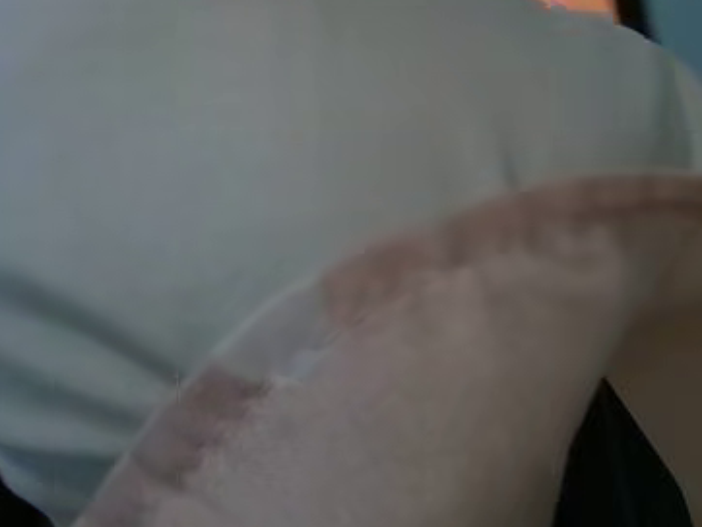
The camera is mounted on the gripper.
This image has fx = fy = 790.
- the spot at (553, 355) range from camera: 74 mm.
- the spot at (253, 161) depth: 95 mm.
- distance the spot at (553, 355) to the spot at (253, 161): 43 mm.
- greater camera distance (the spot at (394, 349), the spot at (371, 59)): The spot at (371, 59).
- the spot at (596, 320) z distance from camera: 79 mm.
